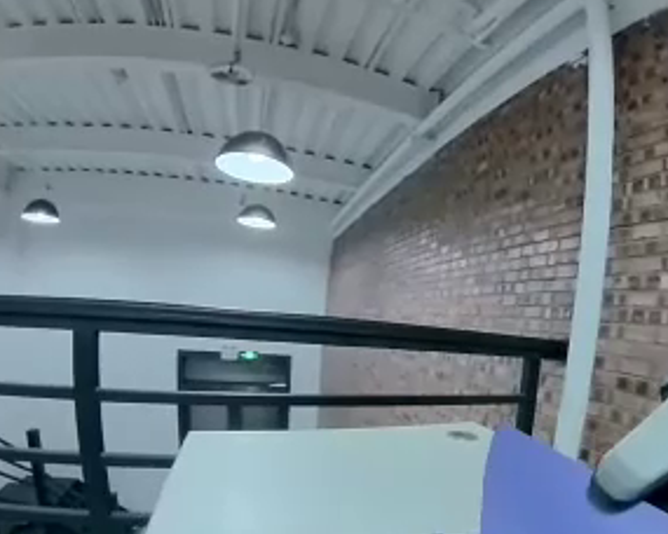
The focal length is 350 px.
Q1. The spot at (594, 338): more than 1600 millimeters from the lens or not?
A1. no

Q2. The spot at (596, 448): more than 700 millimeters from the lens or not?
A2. yes

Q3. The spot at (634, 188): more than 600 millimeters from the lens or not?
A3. yes

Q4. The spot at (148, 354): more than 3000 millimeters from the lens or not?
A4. yes

